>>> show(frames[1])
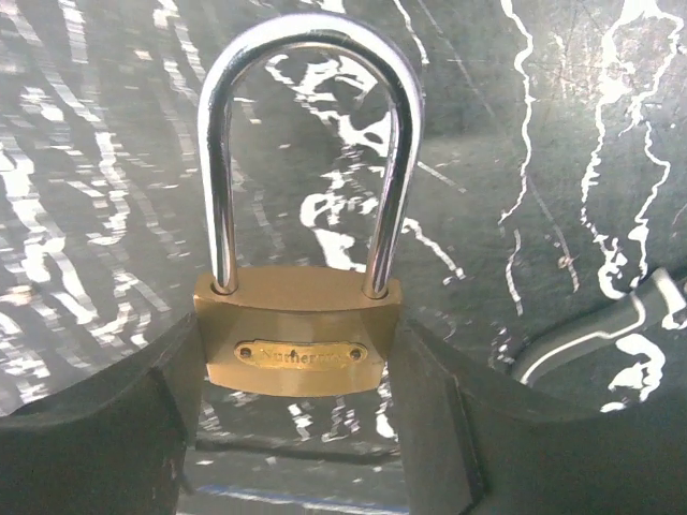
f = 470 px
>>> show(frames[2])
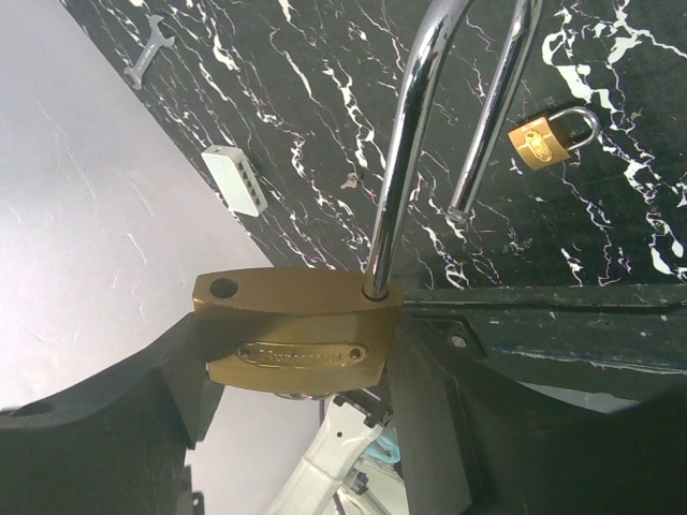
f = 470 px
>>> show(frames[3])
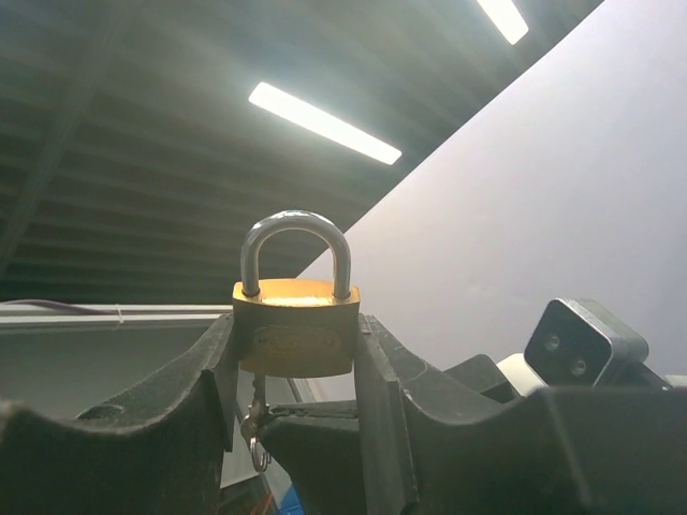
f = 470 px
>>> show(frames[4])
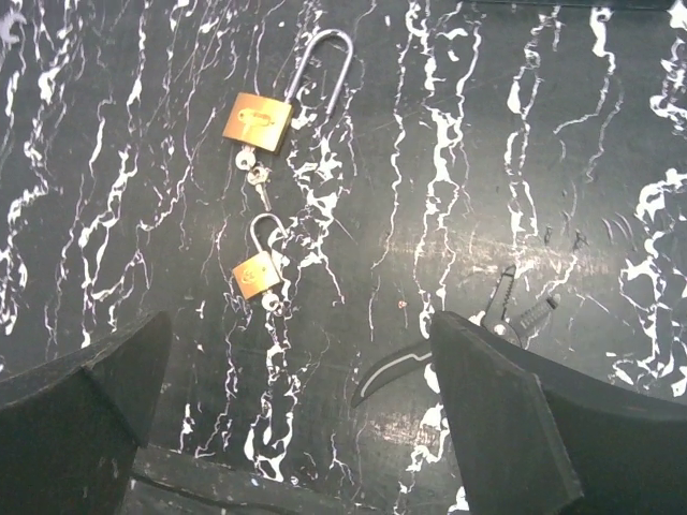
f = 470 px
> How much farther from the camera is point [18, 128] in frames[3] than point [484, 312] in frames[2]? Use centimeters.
147.3
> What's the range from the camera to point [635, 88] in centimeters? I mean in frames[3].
63.2
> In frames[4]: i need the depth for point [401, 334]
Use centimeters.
38.0
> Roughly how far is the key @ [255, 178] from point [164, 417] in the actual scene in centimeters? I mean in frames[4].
23.7
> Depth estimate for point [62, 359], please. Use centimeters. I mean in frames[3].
286.0
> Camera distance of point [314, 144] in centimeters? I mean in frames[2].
51.9
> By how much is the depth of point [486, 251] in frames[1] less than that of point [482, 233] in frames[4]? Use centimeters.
13.8
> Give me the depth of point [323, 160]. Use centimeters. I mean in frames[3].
306.5
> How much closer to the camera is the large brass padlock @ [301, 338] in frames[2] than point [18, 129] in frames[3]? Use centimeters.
189.5
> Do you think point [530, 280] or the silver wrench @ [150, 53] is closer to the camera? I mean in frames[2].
point [530, 280]
